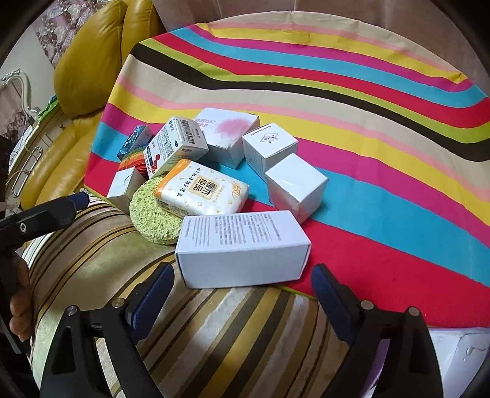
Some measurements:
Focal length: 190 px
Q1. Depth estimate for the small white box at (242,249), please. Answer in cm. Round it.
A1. 11

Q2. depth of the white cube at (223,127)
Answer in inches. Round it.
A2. 8

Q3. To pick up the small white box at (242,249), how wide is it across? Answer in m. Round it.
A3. 0.05

